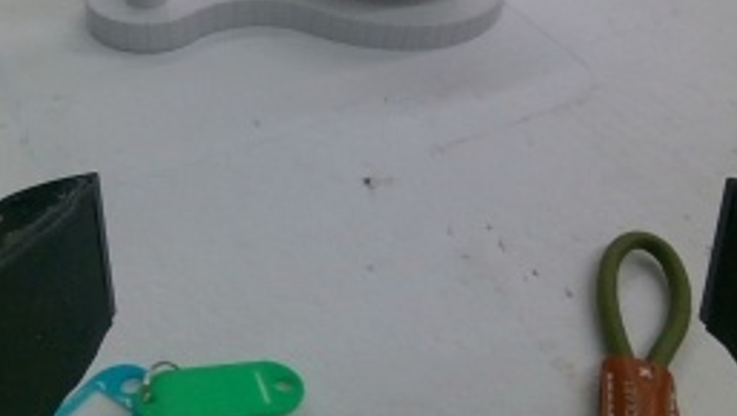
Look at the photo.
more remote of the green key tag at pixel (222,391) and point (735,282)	the green key tag at pixel (222,391)
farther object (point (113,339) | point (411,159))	point (411,159)
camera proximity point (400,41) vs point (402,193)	point (402,193)
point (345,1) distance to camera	33.0 centimetres
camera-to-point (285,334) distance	20.6 centimetres
